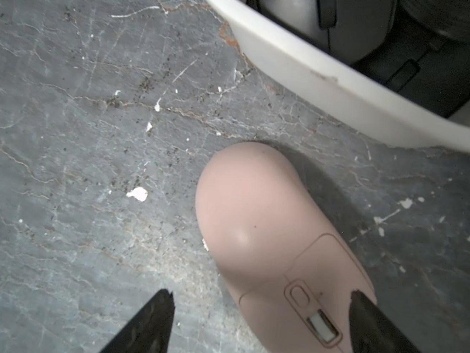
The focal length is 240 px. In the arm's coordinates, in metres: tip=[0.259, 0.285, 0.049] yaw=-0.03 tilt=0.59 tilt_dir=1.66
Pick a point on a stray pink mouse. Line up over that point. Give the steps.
Stray pink mouse: at (260, 239)
Going straight down, the gripper lands at: (265, 294)
Offset right in the image ≈ -0.003 m
Offset up in the image ≈ 0.021 m
Image right, in the arm's axes = (cos(yaw), sin(yaw)) = (cos(-0.03), sin(-0.03)) = (1.000, -0.030)
Image up, in the arm's axes = (-sin(yaw), cos(yaw)) = (0.030, 1.000)
Move = offset right × image right + offset up × image up = -0.003 × (1.000, -0.030) + 0.021 × (0.030, 1.000) = (-0.002, 0.021) m
Goal = tip + move = (0.259, 0.285) + (-0.002, 0.021) = (0.257, 0.306) m
Distance to move = √((-0.002)² + 0.021²) = 0.021 m
Already lined up (within 0.02 m)? 0.021 ≥ 0.02, so no
